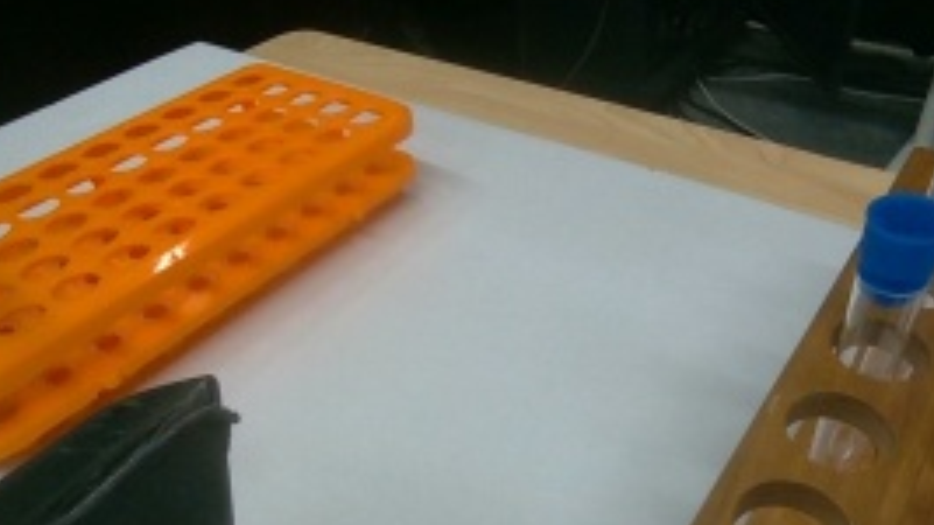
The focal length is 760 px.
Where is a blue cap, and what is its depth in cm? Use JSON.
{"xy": [911, 222], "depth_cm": 15.4}
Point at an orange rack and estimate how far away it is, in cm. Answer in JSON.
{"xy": [92, 257], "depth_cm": 29.8}
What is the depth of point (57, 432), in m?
0.29
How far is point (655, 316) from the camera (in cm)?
32.5
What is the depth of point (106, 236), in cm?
31.5
